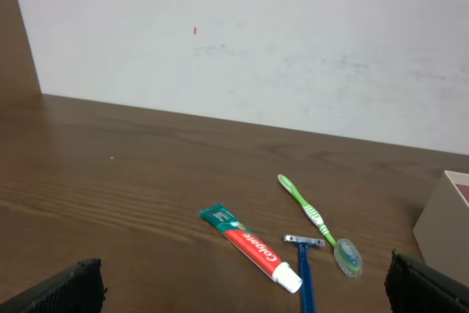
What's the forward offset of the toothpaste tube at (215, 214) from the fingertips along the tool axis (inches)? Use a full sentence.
Along the gripper's pointing direction, the toothpaste tube at (215, 214) lies ahead of the fingertips by 8.7 inches.
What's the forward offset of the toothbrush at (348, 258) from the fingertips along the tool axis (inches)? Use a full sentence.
Along the gripper's pointing direction, the toothbrush at (348, 258) lies ahead of the fingertips by 6.5 inches.
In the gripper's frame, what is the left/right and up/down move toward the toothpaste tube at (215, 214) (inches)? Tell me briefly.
You'd move 1.1 inches to the left and 5.3 inches down.
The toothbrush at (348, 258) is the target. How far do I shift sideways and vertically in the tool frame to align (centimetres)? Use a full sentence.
The gripper should go 11.4 centimetres to the right and 15.0 centimetres down.
